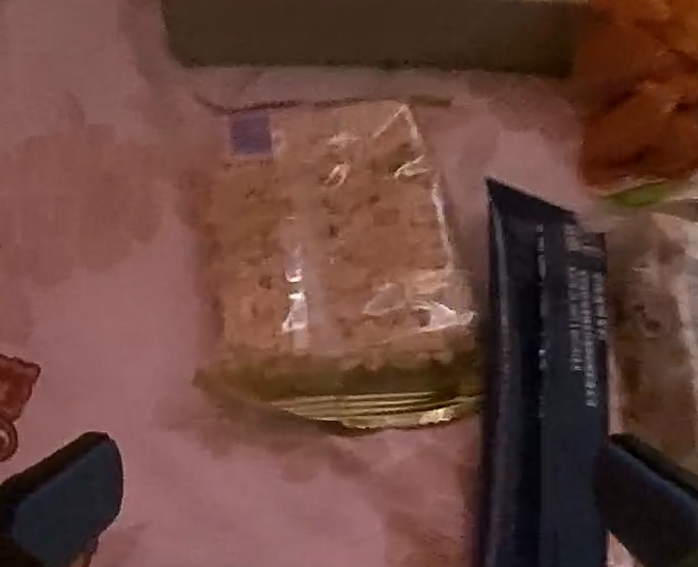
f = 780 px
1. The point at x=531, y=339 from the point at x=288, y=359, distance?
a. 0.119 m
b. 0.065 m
b
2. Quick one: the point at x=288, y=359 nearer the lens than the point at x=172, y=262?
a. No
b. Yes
b
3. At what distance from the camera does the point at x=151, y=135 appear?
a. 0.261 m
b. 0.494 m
a
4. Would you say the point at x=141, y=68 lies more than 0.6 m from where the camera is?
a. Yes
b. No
b
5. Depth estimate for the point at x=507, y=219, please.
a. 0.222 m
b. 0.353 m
a
